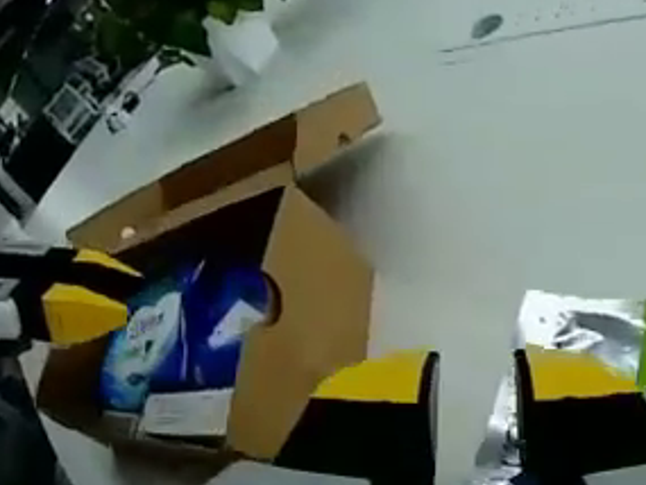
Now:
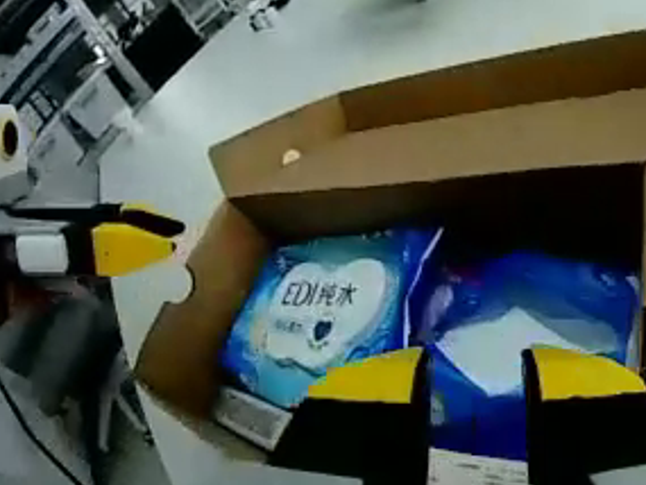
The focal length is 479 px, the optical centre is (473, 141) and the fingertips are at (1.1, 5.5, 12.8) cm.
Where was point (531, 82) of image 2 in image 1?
[267, 153]
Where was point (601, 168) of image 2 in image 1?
[260, 199]
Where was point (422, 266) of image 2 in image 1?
[191, 289]
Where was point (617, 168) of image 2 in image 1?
[268, 198]
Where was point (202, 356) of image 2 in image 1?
[87, 388]
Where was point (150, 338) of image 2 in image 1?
[45, 377]
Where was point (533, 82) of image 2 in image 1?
[267, 152]
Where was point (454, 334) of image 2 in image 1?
[218, 330]
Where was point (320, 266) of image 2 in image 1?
[148, 305]
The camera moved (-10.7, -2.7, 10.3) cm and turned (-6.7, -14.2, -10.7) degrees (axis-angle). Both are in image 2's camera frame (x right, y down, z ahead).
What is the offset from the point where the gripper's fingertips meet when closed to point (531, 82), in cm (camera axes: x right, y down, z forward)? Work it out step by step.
Match in image 1: (267, 153)
Lens distortion: too large to triangulate
Estimated depth ≈ 34.8 cm
Right of the camera = (x − centre x) × depth ÷ focal length = (531 − 473) × 34.8 ÷ 479 = 4.2 cm
Down from the camera = (y − centre y) × depth ÷ focal length = (82 − 141) × 34.8 ÷ 479 = -4.3 cm
From the fingertips = (right, down, depth) − fingertips = (4.2, -4.3, 34.8) − (1.1, 5.5, 12.8) = (3.1, -9.8, 22.0) cm
Between the fingers? no
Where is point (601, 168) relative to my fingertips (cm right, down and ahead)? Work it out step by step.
Match in image 1: (260, 199)
Lens distortion: too large to triangulate
Estimated depth ≈ 18.2 cm
Right of the camera ≈ 5.0 cm
Down from the camera ≈ 1.1 cm
From the fingertips = (right, down, depth) − fingertips = (5.0, 1.1, 18.2) − (1.1, 5.5, 12.8) = (3.9, -4.4, 5.4) cm
Between the fingers? no
